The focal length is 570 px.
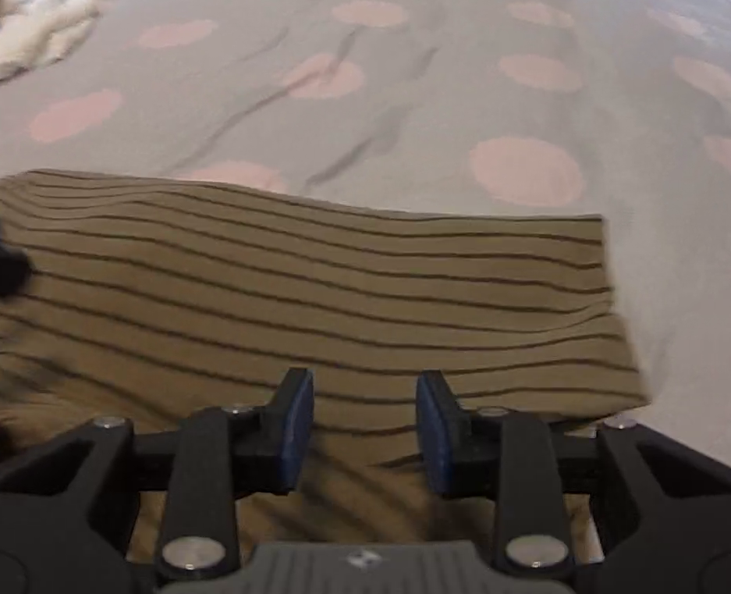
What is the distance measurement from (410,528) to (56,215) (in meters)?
0.213

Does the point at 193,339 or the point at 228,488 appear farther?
the point at 193,339

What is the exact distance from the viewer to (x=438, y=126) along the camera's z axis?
1.258 feet

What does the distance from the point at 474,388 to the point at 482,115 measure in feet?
0.837

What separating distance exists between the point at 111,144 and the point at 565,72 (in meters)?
0.366

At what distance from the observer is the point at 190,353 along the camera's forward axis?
0.206 m

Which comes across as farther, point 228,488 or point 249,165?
point 249,165

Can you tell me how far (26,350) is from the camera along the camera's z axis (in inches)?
8.00

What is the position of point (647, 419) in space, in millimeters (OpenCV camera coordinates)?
(121, 55, 229)

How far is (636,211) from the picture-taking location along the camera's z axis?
1.066 feet

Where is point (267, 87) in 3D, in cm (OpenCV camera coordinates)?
(-7.5, -15.8, 42.0)

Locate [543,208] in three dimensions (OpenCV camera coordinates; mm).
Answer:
(103, -50, 326)

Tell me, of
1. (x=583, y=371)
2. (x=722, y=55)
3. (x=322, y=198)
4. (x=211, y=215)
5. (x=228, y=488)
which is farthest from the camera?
(x=722, y=55)

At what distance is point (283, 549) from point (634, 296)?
0.865 ft

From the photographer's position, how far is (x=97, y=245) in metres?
0.233

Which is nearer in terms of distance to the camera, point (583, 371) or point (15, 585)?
point (15, 585)

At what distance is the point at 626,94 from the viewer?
1.411ft

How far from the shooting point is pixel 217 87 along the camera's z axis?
0.419 m

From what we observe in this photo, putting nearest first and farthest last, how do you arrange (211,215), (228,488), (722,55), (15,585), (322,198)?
(15,585)
(228,488)
(211,215)
(322,198)
(722,55)

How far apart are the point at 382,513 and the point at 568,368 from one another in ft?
0.289

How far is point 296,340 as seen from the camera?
212 mm

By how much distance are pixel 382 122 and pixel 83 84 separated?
0.261 m

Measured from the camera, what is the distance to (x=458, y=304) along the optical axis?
22.6 centimetres
